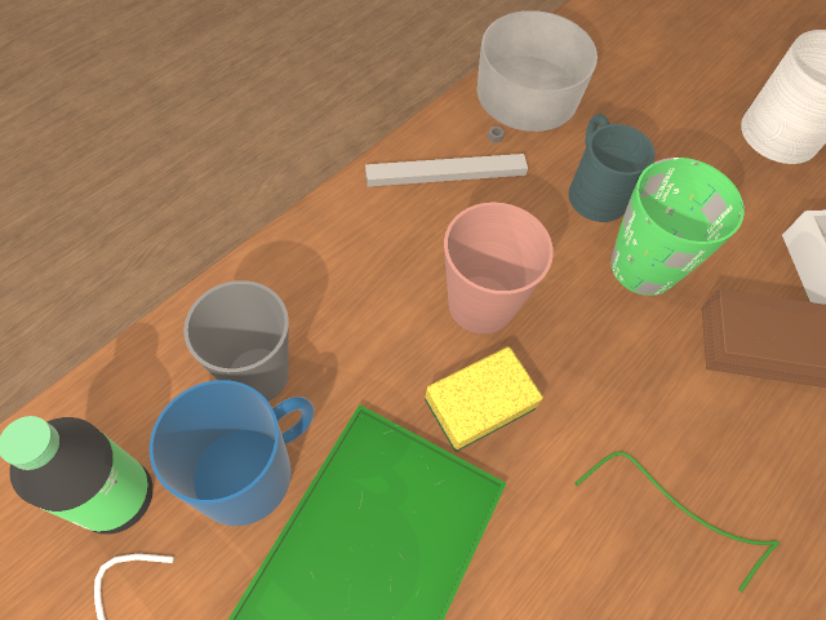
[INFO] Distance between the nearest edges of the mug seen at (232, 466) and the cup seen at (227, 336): 0.7 centimeters
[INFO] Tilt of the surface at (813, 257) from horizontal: 90°
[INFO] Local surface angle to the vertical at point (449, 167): 88°
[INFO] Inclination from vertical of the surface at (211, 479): 90°
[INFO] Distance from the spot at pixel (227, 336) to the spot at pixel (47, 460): 18.6 centimeters
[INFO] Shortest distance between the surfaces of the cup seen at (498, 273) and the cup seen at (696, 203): 8.3 centimeters
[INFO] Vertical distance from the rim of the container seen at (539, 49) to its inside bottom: 5.9 centimeters
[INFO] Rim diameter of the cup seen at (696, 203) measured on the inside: 8.9 centimeters
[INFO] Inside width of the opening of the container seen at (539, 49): 12.4 centimeters
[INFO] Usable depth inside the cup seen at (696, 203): 10.7 centimeters
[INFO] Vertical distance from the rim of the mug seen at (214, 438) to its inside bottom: 10.0 centimeters
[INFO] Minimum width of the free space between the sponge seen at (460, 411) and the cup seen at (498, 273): 2.4 centimeters
